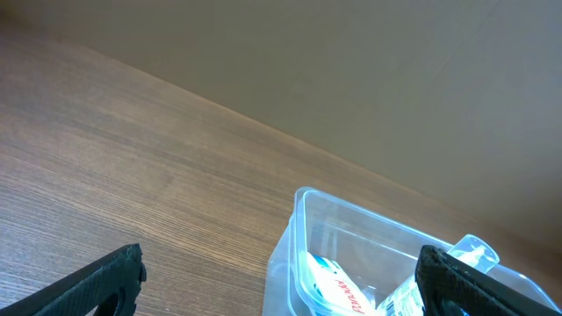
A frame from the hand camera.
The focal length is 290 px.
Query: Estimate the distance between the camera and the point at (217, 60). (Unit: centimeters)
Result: 56.2 cm.
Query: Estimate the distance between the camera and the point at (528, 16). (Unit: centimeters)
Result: 49.1 cm.
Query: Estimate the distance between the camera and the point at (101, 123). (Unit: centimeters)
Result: 39.0 cm.
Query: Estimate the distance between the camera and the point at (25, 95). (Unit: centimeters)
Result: 37.0 cm.
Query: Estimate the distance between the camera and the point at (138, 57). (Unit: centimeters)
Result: 56.8 cm.
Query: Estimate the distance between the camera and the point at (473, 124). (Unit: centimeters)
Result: 59.6 cm.
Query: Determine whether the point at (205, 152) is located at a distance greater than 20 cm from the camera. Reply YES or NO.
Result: YES.
